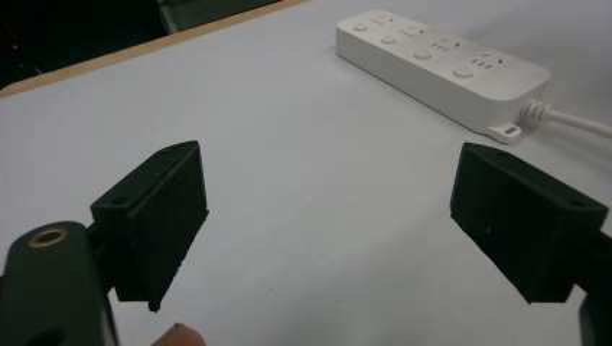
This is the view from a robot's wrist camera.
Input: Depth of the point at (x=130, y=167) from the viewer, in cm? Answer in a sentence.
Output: The camera is separated from the point at (x=130, y=167) by 25.9 cm.
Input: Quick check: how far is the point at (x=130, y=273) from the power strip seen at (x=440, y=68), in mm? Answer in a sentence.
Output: A straight line from the point at (x=130, y=273) to the power strip seen at (x=440, y=68) would be 267 mm long.
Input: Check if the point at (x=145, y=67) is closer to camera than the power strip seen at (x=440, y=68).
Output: Nope
